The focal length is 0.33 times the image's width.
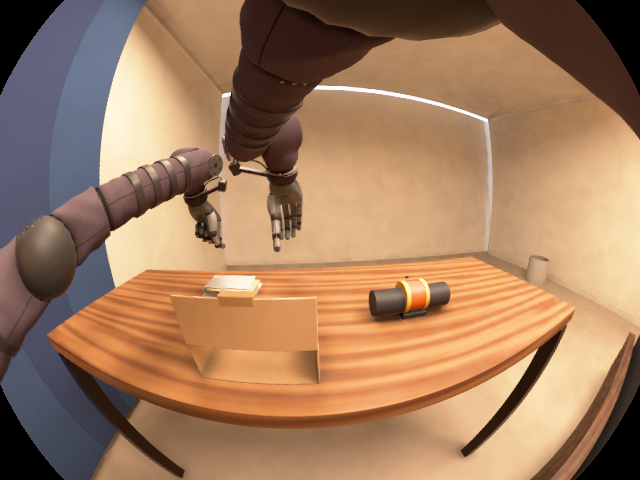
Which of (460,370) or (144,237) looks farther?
(144,237)

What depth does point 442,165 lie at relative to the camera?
302.8 centimetres

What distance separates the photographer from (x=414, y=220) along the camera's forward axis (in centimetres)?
319.2

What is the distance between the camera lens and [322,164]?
291.3 centimetres

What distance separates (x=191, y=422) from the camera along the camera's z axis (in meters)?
0.64

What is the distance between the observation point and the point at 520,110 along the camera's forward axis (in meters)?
1.91

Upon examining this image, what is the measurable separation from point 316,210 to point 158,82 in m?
2.55

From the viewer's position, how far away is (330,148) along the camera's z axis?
286.9 centimetres

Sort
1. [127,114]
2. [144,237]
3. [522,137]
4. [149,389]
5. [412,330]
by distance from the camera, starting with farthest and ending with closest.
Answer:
1. [522,137]
2. [144,237]
3. [127,114]
4. [412,330]
5. [149,389]

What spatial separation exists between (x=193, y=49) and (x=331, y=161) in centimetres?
236.1

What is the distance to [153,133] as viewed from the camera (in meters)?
1.18

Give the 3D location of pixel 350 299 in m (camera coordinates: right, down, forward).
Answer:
(0.074, 0.145, 0.499)

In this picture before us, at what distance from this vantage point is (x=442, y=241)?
10.873 feet

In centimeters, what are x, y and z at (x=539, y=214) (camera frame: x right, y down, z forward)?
(343.1, -39.9, 200.8)

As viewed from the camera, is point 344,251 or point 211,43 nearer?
point 211,43

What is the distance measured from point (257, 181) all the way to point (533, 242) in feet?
14.73

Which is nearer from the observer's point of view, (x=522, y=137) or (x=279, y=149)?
(x=279, y=149)

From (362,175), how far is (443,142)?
1.66 metres

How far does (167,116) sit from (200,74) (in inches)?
36.74

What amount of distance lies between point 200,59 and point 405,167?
3.20 meters

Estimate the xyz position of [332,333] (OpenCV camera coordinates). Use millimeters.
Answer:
(23, 175, 369)

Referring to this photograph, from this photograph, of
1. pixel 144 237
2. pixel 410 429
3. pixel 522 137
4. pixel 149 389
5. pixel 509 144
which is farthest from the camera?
pixel 509 144

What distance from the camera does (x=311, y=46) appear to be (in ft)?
0.24
